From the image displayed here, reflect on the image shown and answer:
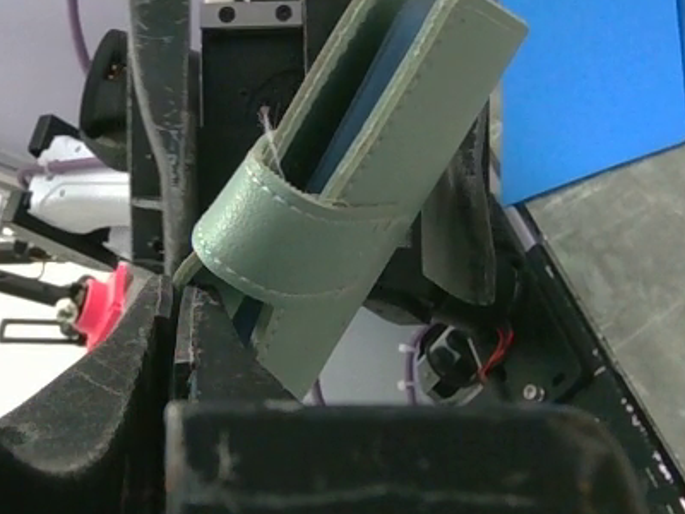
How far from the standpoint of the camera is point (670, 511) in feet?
1.42

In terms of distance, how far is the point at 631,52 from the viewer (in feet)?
1.79

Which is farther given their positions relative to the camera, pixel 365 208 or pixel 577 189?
pixel 577 189

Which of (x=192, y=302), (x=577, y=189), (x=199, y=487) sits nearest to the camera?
(x=199, y=487)

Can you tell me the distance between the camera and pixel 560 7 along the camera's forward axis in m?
0.61

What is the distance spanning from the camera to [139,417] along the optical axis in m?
0.08

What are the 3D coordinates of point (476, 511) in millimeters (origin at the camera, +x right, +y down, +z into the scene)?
(5, 10, 33)

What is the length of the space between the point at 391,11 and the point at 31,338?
3.05 m

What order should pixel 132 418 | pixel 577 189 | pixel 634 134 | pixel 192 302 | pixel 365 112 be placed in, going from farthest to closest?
pixel 577 189 > pixel 634 134 > pixel 365 112 > pixel 192 302 > pixel 132 418

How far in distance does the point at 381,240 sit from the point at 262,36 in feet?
0.46

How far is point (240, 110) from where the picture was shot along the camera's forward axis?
0.26 metres

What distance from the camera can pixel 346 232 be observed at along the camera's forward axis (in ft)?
0.46

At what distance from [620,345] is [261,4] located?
1.100 feet

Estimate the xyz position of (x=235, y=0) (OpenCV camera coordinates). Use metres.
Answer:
(-0.038, -0.092, 0.259)

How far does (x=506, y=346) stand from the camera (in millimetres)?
554

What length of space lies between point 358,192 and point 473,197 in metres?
0.07

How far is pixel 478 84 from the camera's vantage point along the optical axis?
144mm

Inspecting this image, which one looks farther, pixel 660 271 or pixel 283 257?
pixel 660 271

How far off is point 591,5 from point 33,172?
17.27 inches

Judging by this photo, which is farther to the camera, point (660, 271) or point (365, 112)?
point (660, 271)

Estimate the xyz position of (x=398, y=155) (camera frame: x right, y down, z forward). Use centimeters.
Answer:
(1.0, -1.9, 14.2)

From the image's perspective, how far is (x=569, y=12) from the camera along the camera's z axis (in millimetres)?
605
